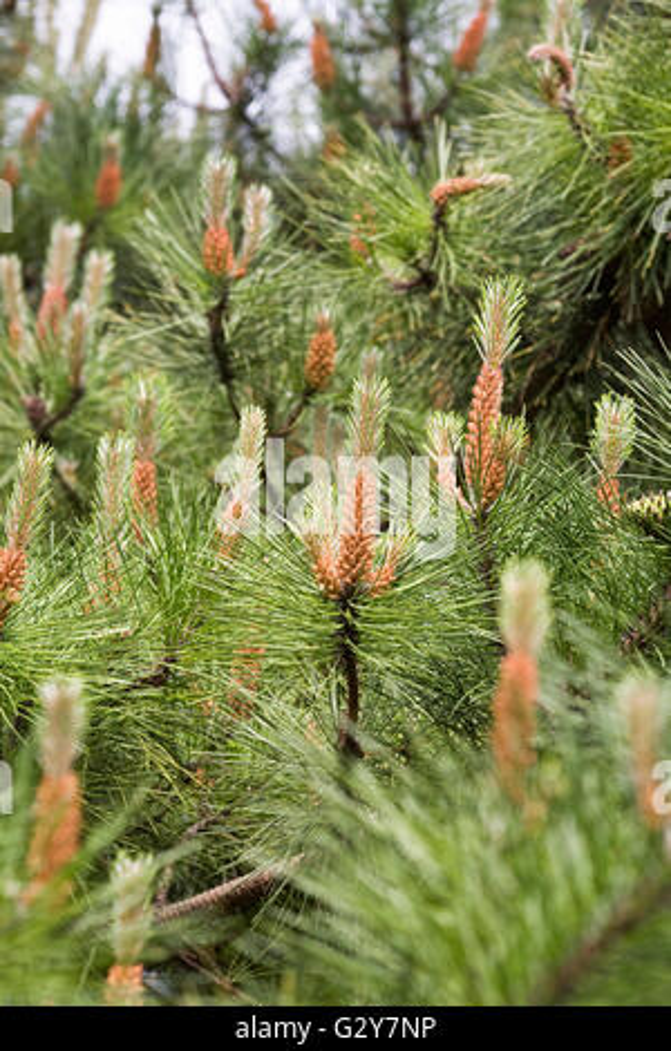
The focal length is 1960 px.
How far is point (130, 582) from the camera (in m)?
0.91
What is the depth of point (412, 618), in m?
0.85
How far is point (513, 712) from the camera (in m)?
0.62
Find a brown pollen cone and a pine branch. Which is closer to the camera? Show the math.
Brown pollen cone: pixel (515, 718), depth ≈ 62.1 cm
Pine branch: pixel (350, 680), depth ≈ 86.0 cm
Comparison: 62.1 < 86.0
Closer to the camera: brown pollen cone
